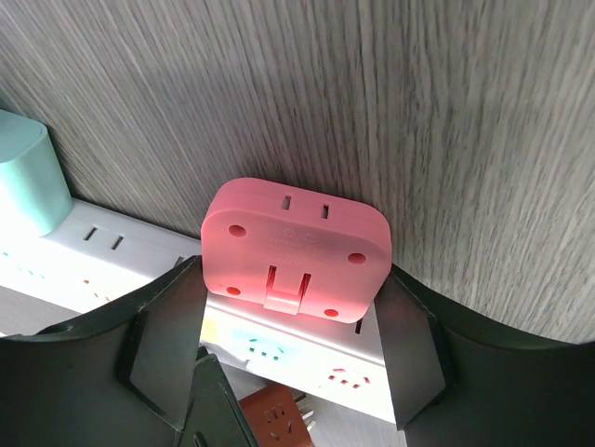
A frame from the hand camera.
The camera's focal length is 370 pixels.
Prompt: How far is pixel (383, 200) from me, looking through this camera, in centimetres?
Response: 12.2

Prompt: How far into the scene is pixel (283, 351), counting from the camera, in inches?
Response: 6.5

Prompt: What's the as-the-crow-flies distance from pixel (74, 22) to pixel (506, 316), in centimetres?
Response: 18.6

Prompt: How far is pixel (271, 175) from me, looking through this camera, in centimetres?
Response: 12.8

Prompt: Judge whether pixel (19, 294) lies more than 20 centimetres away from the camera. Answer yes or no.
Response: Yes.

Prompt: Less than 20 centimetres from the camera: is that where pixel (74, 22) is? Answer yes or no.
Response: Yes.

